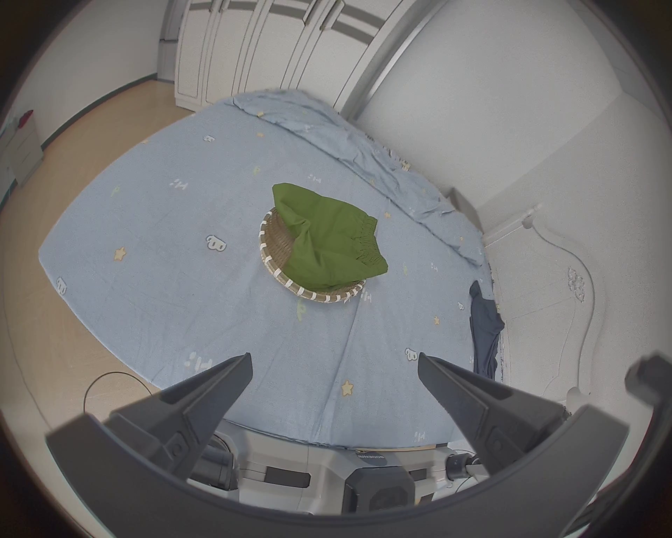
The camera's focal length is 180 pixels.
<question>what is distance of point [397, 262] to the camera
1: 623 mm
2: 386 mm</question>
<answer>1</answer>
<question>Compare the depth of point [347, 130] and point [284, 296]; which is closer to the camera?
1: point [347, 130]
2: point [284, 296]</question>
<answer>2</answer>
<question>what depth is point [275, 127] at
1: 457 mm
2: 648 mm</question>
<answer>2</answer>
<question>what is distance of point [249, 338] to the camera
1: 1399 mm
2: 158 mm
3: 327 mm
4: 677 mm</question>
<answer>3</answer>
<question>Distance of point [466, 154] from the lens?
1: 777 mm
2: 1265 mm
3: 3354 mm
4: 2060 mm</question>
<answer>2</answer>
